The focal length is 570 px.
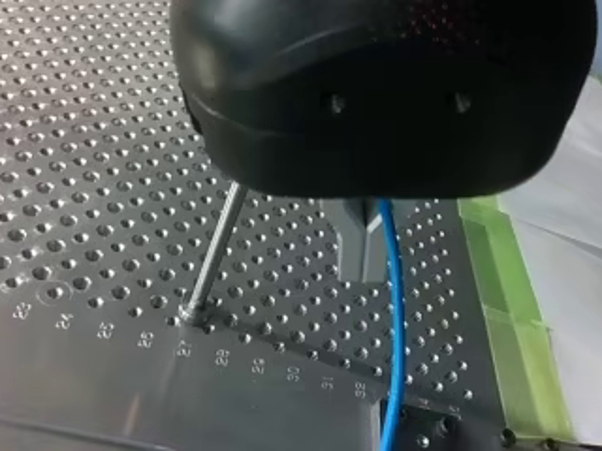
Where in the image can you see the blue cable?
(394, 311)

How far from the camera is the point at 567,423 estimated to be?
1.153ft

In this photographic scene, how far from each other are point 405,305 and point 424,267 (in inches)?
1.75

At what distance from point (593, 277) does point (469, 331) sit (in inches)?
6.83

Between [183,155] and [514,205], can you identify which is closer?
[183,155]

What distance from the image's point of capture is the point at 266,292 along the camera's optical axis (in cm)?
34.2

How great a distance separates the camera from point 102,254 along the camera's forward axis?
1.055ft

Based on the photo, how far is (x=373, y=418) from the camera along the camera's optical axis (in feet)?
1.002

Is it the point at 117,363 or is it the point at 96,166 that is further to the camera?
the point at 96,166

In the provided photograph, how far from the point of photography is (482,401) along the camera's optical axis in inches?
13.41

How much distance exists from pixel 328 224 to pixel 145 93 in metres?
0.171

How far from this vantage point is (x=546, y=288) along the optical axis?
44.2 centimetres

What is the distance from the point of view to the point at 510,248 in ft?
1.516

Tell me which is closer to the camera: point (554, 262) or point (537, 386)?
point (537, 386)

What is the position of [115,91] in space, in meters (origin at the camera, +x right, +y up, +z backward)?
(-0.135, 0.098, -0.426)

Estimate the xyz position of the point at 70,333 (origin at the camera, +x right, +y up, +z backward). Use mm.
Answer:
(-112, -53, -282)

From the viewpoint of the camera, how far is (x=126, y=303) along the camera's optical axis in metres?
0.305

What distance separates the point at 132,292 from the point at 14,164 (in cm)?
11.1
